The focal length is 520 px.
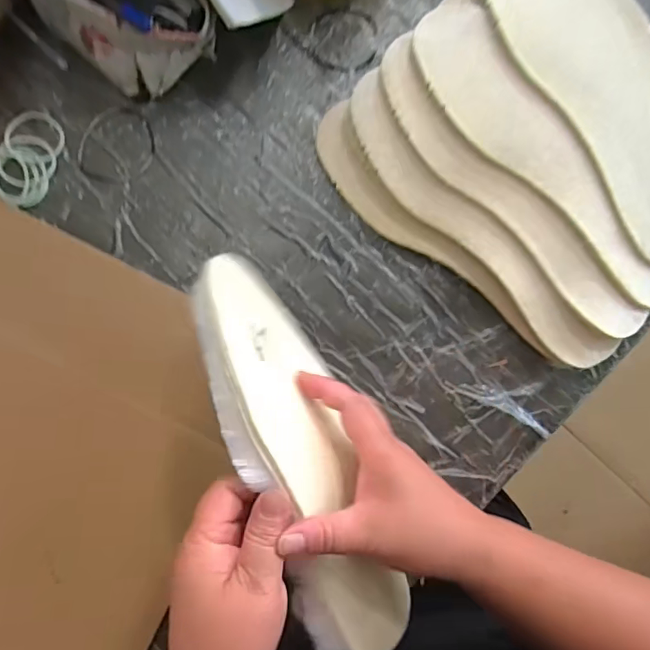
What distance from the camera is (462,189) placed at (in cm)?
39.2

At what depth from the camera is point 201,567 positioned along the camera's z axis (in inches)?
10.50

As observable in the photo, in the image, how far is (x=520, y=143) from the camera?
0.378m

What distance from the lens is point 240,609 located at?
259 millimetres

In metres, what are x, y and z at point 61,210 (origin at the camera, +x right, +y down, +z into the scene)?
(-0.208, -0.090, 0.441)

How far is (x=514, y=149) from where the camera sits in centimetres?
37.9

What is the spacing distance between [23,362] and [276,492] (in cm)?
32.7

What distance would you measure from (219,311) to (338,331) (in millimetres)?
134

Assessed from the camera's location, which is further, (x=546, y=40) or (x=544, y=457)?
(x=544, y=457)

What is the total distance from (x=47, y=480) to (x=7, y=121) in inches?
12.17

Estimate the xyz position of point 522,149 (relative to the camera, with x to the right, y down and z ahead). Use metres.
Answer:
(0.147, -0.129, 0.378)

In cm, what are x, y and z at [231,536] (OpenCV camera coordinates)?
(-5.1, 11.9, 28.8)

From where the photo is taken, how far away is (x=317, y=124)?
425 mm

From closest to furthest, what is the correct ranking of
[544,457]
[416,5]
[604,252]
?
1. [604,252]
2. [416,5]
3. [544,457]

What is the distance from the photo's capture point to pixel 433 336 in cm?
41.6

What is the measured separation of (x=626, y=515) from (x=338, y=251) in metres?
1.049

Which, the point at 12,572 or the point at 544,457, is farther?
the point at 544,457

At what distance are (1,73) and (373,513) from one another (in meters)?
0.446

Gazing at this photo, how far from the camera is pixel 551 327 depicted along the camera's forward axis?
382 mm

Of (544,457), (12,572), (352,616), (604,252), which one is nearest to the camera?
(352,616)

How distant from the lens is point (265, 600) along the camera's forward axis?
0.865 ft

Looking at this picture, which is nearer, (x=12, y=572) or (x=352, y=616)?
(x=352, y=616)

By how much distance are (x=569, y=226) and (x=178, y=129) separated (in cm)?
31.4
